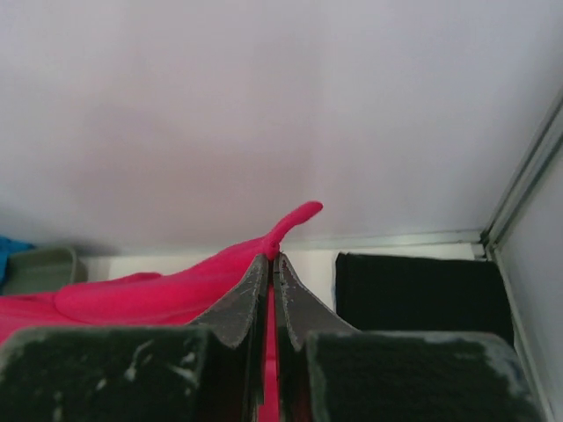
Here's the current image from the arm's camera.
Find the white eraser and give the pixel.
white eraser not visible
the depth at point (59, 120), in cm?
about 46.7 centimetres
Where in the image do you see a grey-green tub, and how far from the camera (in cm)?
(40, 268), 80.1 centimetres
